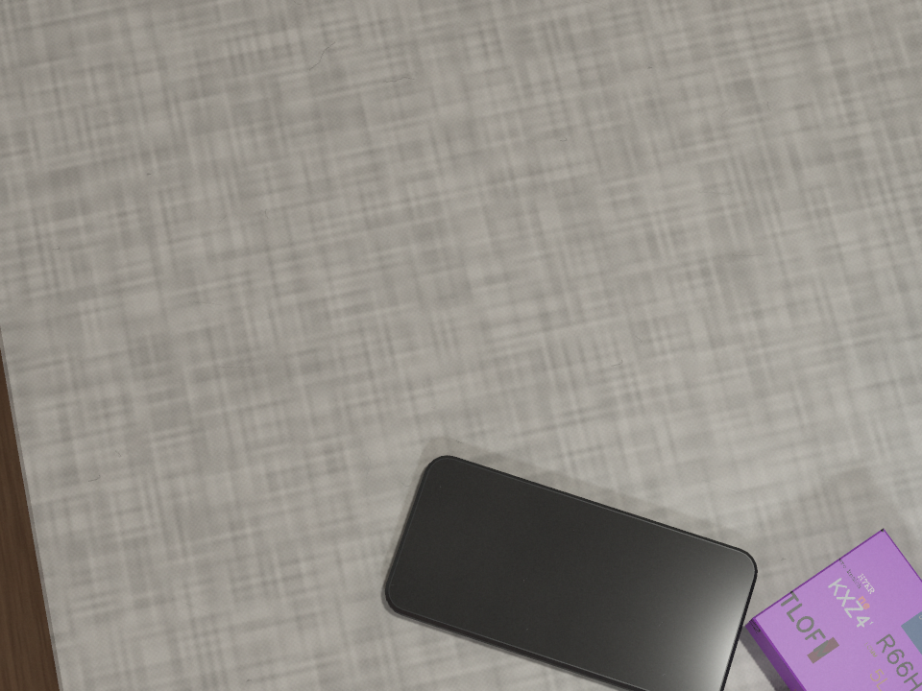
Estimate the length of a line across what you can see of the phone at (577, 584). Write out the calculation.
Actual size ≈ 14.9 cm
Edge pixels: (405, 529), (739, 637)
Size in pixels = √((739 − 405)² + (637 − 529)²) = 351 px
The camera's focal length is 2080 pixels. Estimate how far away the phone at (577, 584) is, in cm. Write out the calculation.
Depth = focal length × actual size ÷ size in pixels = 2080 × 14.9 ÷ 351 = 88.3 cm
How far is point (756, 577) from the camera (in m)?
0.890
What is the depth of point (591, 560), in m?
0.891
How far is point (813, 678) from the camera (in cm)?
85.9
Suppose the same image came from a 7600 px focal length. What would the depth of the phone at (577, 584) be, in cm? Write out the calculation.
Depth = focal length × actual size ÷ size in pixels = 7600 × 14.9 ÷ 351 = 322.6 cm
